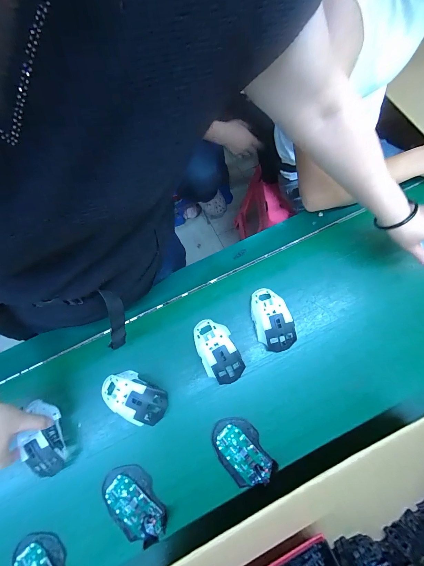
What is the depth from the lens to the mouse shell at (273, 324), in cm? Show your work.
Edges: (263, 288), (281, 352)
Physical size across the line of sight ~ 12.0 cm
Size in pixels = sqrt((281 - 263)**2 + (352 - 288)**2) = 66 px
Focal length ~ 260 px
Depth = focal length * physical size / size in pixels = 260 * 12.0 / 66 = 47.3 cm
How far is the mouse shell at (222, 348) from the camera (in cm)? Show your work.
Edges: (202, 320), (231, 383)
Physical size across the line of sight ~ 12.3 cm
Size in pixels = sqrt((231 - 202)**2 + (383 - 320)**2) = 69 px
Depth = focal length * physical size / size in pixels = 260 * 12.3 / 69 = 46.3 cm
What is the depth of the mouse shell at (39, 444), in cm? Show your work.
Edges: (33, 400), (47, 477)
Physical size across the line of sight ~ 12.3 cm
Size in pixels = sqrt((47 - 33)**2 + (477 - 400)**2) = 78 px
Depth = focal length * physical size / size in pixels = 260 * 12.3 / 78 = 41.0 cm
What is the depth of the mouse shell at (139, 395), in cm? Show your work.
Edges: (105, 379), (163, 417)
Physical size across the line of sight ~ 11.7 cm
Size in pixels = sqrt((163 - 105)**2 + (417 - 379)**2) = 69 px
Depth = focal length * physical size / size in pixels = 260 * 11.7 / 69 = 44.1 cm
